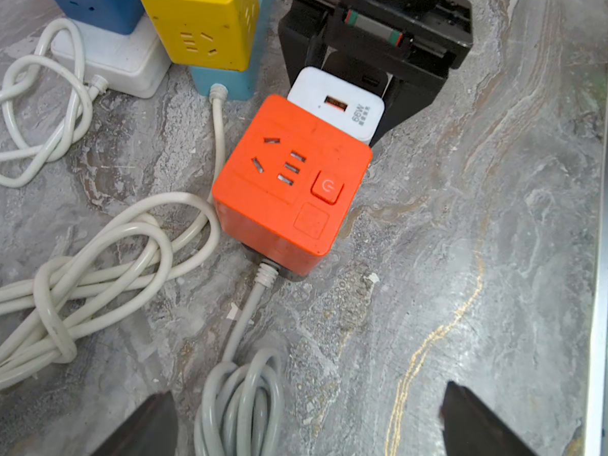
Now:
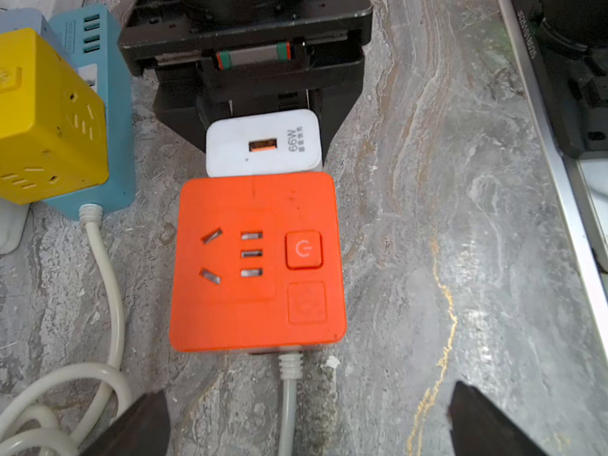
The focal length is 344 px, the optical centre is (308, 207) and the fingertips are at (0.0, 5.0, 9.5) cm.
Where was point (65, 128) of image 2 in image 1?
[241, 14]
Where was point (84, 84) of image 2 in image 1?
out of view
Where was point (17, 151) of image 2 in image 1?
[207, 17]
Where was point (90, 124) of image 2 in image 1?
[250, 20]
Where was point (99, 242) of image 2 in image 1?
[220, 118]
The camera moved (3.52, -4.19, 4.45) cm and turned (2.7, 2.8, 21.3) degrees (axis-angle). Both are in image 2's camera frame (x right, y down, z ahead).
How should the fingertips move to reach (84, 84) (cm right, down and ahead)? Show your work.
Match in image 1: out of view, so can't triangulate
Estimated depth ≈ 20.6 cm
Right of the camera ≈ -13.4 cm
Down from the camera ≈ -6.9 cm
From the fingertips = (right, down, depth) − fingertips = (-13.4, -6.9, 20.6) − (0.0, 5.0, 9.5) = (-13.4, -11.9, 11.1) cm
Between the fingers? no
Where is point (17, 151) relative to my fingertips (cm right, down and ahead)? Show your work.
Match in image 1: (207, 17)
Lens distortion: small
Without the rotation = (207, 17) rotated by (-2.7, -2.8, -21.3) degrees = (132, 86)
Disparity in x = 132 − 17 = 115 px
Pixels from centre = 132 − 308 = -176 px
Depth = (focal length × move right − pixels from centre × move ahead) ÷ disparity = (344 × 3.52 − (-176) × 4.45) ÷ 115 = (1210.88 − (-783.2)) ÷ 115 = 1994.08 ÷ 115 = 17.3 cm
Right of the camera = (x − centre x) × depth ÷ focal length = (17 − 308) × 17.3 ÷ 344 = -14.6 cm
Down from the camera = (y − centre y) × depth ÷ focal length = (151 − 207) × 17.3 ÷ 344 = -2.8 cm
From the fingertips = (right, down, depth) − fingertips = (-14.6, -2.8, 17.3) − (0.0, 5.0, 9.5) = (-14.6, -7.8, 7.8) cm
Between the fingers? no
